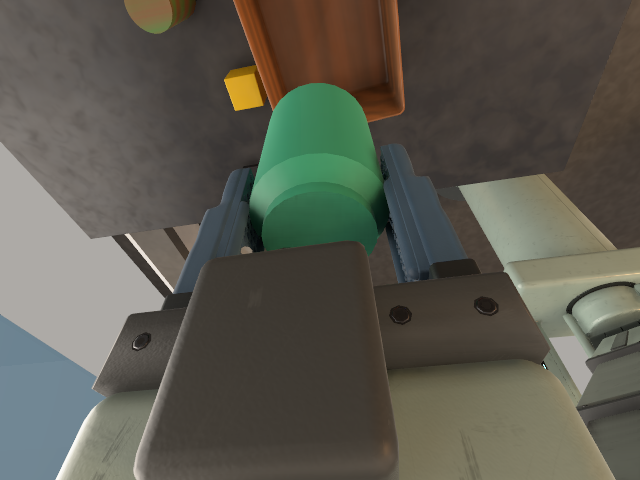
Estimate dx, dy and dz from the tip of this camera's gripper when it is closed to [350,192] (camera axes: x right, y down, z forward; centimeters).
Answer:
(1.2, 1.2, -4.1)

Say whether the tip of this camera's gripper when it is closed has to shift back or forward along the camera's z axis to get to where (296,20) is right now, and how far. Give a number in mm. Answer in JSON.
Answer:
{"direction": "forward", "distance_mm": 318}

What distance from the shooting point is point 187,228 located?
5.385 feet

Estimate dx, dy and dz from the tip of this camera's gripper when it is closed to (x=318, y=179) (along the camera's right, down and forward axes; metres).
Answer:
(0.000, 0.007, -0.041)

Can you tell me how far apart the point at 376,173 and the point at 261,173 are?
4.6 centimetres

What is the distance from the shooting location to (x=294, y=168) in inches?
4.55

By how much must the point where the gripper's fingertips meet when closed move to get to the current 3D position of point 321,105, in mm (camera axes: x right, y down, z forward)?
(1, -34, -7)

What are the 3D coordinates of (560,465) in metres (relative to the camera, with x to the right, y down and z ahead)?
(0.035, 0.033, 0.046)

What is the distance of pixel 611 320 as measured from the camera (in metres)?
0.73

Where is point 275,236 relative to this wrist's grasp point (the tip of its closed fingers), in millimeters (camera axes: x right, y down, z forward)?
(-17, 28, -31)

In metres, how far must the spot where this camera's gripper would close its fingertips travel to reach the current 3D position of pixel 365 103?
0.40

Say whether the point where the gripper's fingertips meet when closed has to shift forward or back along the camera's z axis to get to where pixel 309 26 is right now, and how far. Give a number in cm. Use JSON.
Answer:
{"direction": "forward", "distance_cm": 32.3}

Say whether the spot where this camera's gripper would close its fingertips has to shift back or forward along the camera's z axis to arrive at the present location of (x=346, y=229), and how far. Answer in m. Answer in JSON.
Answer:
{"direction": "back", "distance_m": 0.033}

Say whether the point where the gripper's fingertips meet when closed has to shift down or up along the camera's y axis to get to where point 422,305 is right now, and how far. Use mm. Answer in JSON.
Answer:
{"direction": "down", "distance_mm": 43}

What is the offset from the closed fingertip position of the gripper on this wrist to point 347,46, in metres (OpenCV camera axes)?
(0.044, -0.276, 0.341)

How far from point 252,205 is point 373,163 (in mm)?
53

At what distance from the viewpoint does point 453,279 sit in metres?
0.07

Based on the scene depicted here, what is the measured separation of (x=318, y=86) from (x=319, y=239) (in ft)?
0.30

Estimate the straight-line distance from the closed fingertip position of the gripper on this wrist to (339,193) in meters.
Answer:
0.05

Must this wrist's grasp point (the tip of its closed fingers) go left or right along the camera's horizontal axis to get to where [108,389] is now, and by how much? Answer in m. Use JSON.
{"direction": "left", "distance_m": 0.046}
